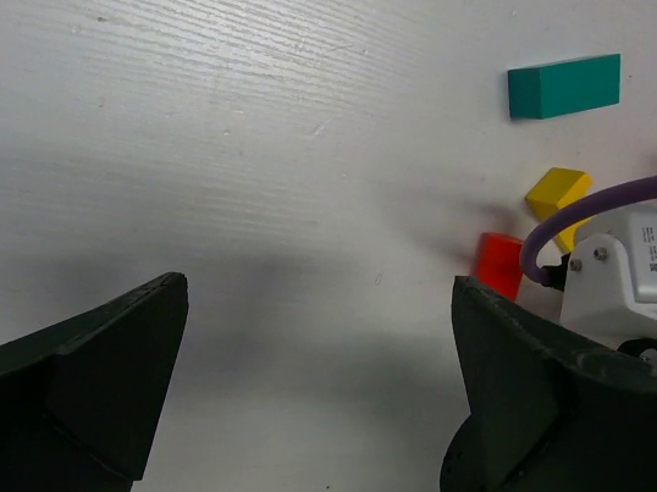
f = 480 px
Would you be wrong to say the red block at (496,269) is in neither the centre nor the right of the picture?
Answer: Yes.
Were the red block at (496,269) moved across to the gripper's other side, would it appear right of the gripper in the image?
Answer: No.
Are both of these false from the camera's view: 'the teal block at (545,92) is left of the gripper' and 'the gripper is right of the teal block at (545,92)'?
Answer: Yes.
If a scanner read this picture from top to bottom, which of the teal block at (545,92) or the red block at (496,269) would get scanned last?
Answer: The red block.
